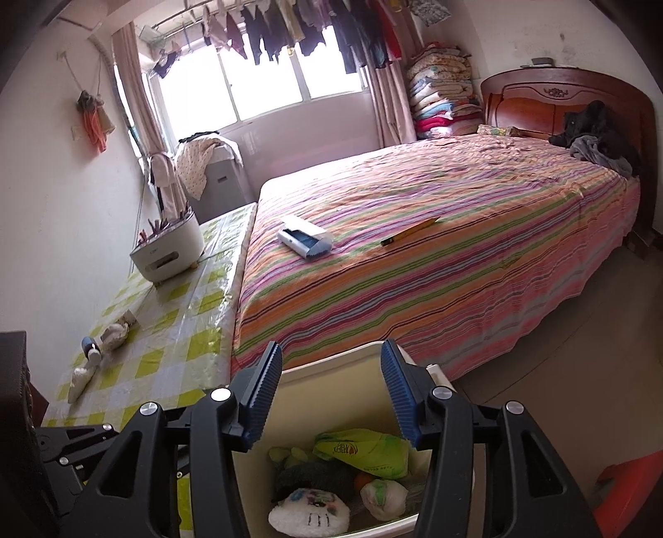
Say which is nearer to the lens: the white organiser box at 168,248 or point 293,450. point 293,450
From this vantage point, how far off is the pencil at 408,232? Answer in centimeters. roughly 39.9 centimeters
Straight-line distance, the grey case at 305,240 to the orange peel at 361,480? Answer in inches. roughly 14.9 inches
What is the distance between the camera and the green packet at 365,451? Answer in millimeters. roughly 227 millimeters
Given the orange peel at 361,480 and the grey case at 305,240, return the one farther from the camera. the grey case
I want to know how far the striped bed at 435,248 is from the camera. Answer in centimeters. roughly 38.3 centimeters
